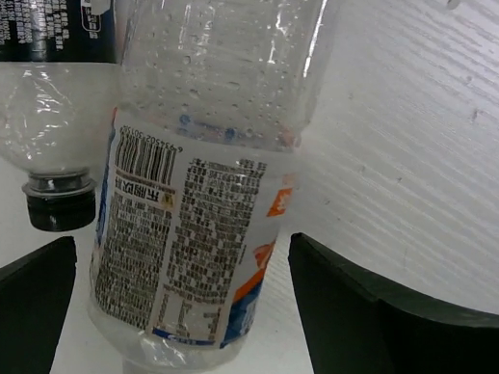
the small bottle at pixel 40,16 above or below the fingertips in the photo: above
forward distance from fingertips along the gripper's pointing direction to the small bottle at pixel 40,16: 4.6 cm
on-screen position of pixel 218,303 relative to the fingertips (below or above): below
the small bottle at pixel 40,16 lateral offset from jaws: 4.6 cm left
